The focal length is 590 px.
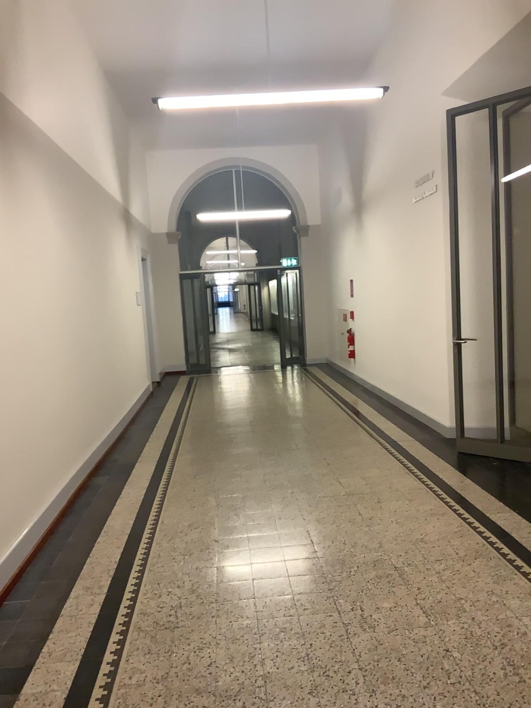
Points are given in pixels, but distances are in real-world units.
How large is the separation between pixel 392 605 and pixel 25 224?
131 inches

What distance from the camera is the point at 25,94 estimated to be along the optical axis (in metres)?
4.41

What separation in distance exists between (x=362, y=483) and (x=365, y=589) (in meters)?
1.67

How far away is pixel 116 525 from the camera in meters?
4.12

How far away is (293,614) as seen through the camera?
9.44 ft

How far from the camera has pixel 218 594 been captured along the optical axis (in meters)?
3.10

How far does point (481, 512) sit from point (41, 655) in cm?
282

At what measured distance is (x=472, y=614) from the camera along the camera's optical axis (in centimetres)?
278

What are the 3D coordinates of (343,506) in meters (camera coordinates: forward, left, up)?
(4.27, -0.57, -1.16)

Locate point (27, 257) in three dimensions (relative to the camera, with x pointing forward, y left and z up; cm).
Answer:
(410, 164, 62)

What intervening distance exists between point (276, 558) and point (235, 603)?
20.7 inches

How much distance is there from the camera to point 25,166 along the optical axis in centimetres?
408

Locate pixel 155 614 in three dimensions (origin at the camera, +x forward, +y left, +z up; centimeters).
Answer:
(295, 55, -134)

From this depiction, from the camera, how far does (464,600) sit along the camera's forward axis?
2.90 m

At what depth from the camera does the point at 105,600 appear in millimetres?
3107

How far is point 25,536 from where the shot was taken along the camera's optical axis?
341 centimetres
